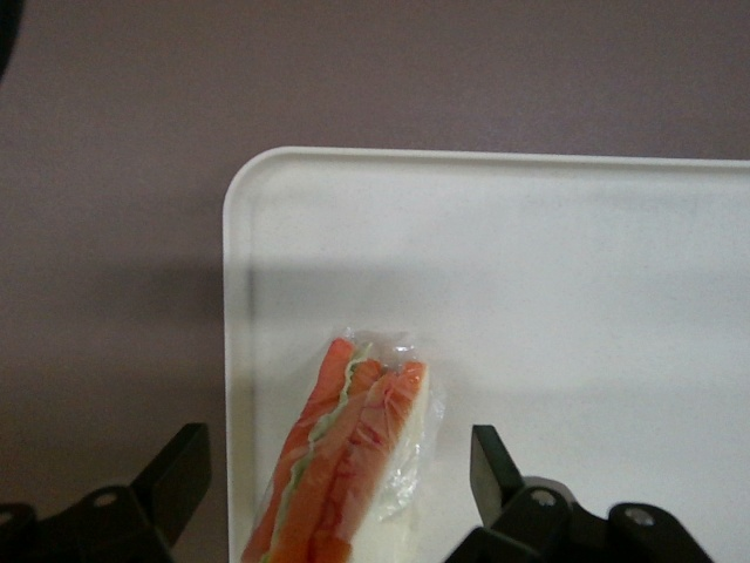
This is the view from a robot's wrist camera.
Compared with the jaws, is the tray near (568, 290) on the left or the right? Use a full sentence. Relative to my fingers, the tray near (568, 290) is on my right.
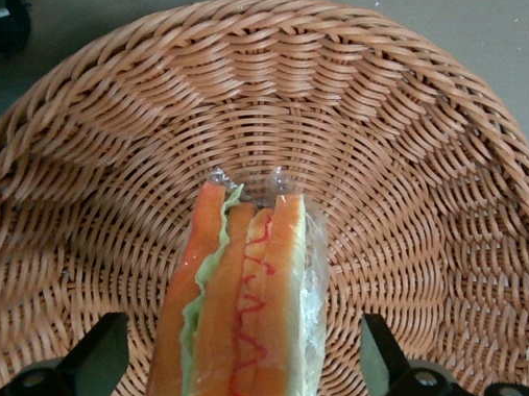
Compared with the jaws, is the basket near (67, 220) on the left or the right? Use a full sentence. Relative to my fingers, the basket near (67, 220) is on my left.
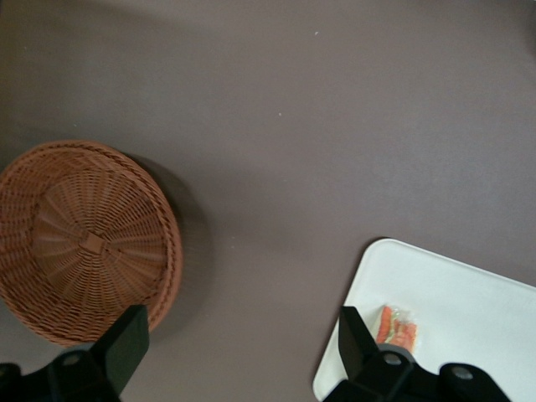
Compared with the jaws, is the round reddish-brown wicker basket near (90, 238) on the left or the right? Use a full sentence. Relative to my fingers, the round reddish-brown wicker basket near (90, 238) is on my left.
